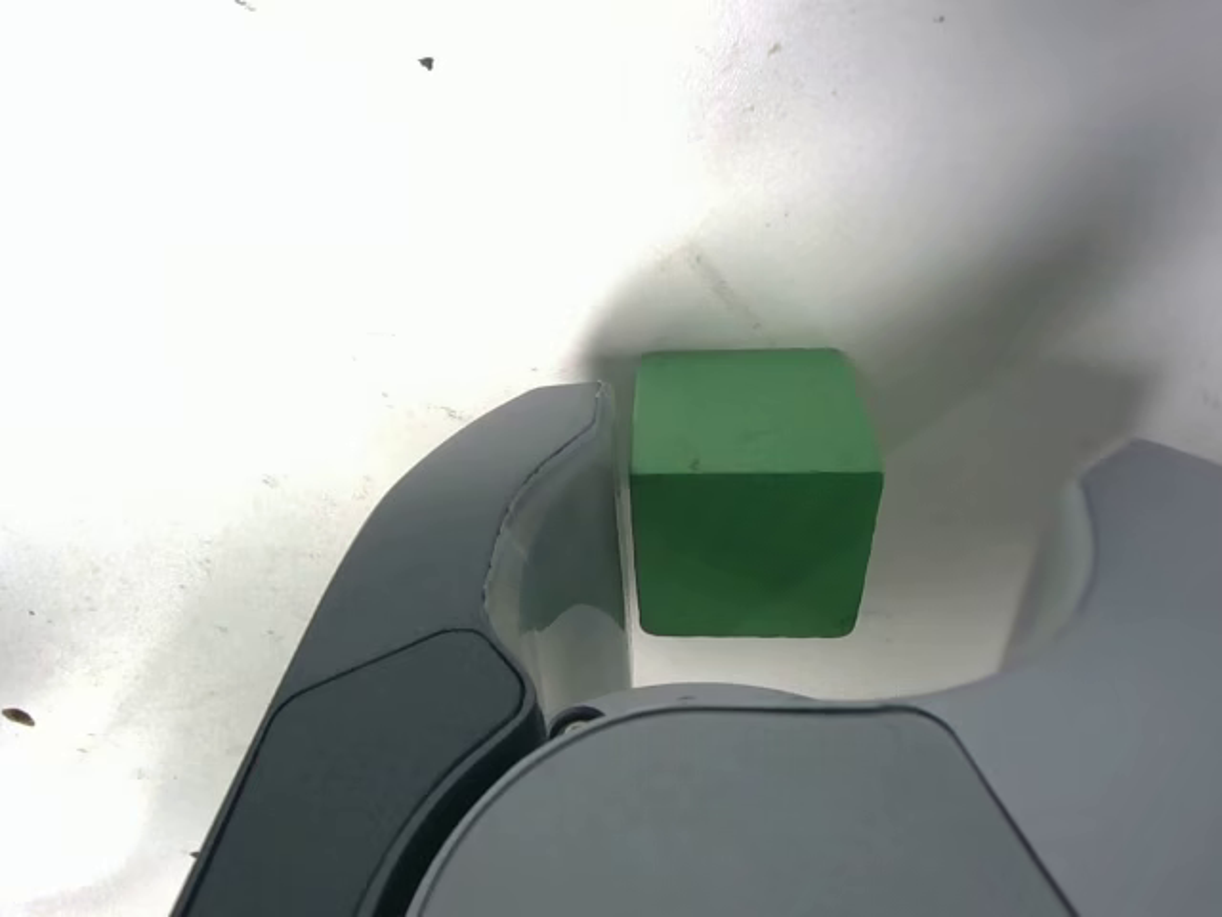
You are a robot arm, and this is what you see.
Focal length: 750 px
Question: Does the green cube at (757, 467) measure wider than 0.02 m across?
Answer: yes

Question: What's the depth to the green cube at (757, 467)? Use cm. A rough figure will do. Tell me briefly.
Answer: Relative to the camera, the green cube at (757, 467) sits at a depth of 11 cm.

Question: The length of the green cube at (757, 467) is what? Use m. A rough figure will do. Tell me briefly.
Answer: The physical length of the green cube at (757, 467) comes to roughly 0.05 m.

